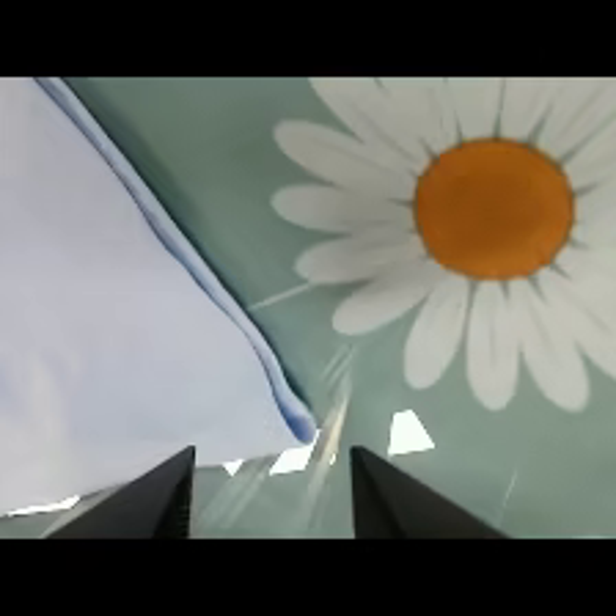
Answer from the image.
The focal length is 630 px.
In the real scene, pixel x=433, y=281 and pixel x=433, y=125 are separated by 4 centimetres, point to point.
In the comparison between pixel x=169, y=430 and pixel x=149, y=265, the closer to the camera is pixel x=149, y=265.
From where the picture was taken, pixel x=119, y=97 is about 20 centimetres away.
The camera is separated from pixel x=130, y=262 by 24 centimetres.
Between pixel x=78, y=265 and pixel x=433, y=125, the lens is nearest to pixel x=433, y=125.
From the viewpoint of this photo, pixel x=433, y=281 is 18 centimetres away.
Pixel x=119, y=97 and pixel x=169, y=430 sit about 14 centimetres from each other.
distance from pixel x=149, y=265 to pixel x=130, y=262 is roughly 1 centimetre
